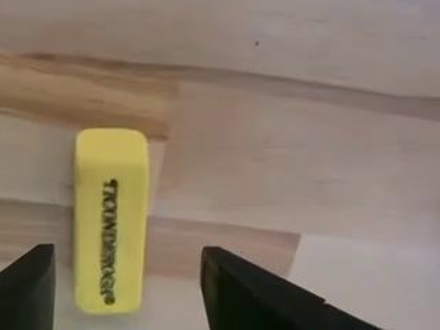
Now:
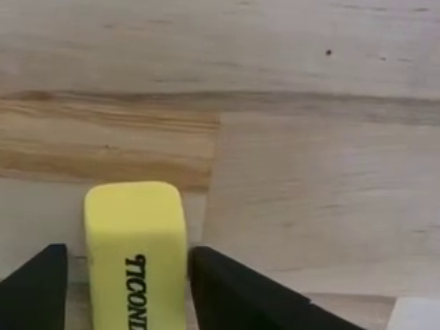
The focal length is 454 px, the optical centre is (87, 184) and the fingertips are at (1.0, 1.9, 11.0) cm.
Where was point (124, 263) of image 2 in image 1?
[102, 186]
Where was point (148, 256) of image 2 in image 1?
[120, 182]
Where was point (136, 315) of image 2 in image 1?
[108, 227]
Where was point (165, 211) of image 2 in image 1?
[134, 152]
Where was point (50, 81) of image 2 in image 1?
[58, 47]
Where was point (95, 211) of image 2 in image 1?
[83, 149]
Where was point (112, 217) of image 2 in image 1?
[96, 154]
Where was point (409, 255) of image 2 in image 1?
[312, 200]
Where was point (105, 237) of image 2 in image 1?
[89, 166]
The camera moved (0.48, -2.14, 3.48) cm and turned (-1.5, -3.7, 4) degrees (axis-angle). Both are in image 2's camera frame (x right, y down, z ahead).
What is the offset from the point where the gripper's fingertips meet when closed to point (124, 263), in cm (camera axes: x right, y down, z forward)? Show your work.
Same point in image 1: (102, 186)
Lens distortion: small
With the camera's turn undone = (102, 186) rotated by (1.5, 3.7, -4) degrees = (131, 172)
Disparity in y = 172 - 263 = -91 px
Pixels from centre = 172 - 184 = -12 px
Depth = (focal length * move down - pixels from centre * move ahead) / disparity = (454 * (-2.14) - (-12) * 3.48) / (-91) = (-971.56 - (-41.76)) / (-91) = -929.8 / (-91) = 10.2 cm
Right of the camera = (x - centre x) * depth / focal length = (124 - 87) * 10.2 / 454 = 0.8 cm
Down from the camera = (y - centre y) * depth / focal length = (263 - 184) * 10.2 / 454 = 1.8 cm
Offset = (right, down, depth) - fingertips = (0.8, 1.8, 10.2) - (1.0, 1.9, 11.0) = (-0.2, -0.1, -0.8) cm
Is that point where the fingertips would close? yes
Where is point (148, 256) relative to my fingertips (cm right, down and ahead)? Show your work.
Same point in image 1: (120, 182)
Lens distortion: small
With the camera's turn undone = (120, 182) rotated by (1.5, 3.7, -4) degrees = (149, 167)
Disparity in y = 167 - 256 = -89 px
Pixels from centre = 167 - 184 = -17 px
Depth = (focal length * move down - pixels from centre * move ahead) / disparity = (454 * (-2.14) - (-17) * 3.48) / (-89) = (-971.56 - (-59.16)) / (-89) = -912.4 / (-89) = 10.3 cm
Right of the camera = (x - centre x) * depth / focal length = (148 - 87) * 10.3 / 454 = 1.4 cm
Down from the camera = (y - centre y) * depth / focal length = (256 - 184) * 10.3 / 454 = 1.6 cm
Offset = (right, down, depth) - fingertips = (1.4, 1.6, 10.3) - (1.0, 1.9, 11.0) = (0.4, -0.3, -0.7) cm
Is that point where the fingertips would close? yes
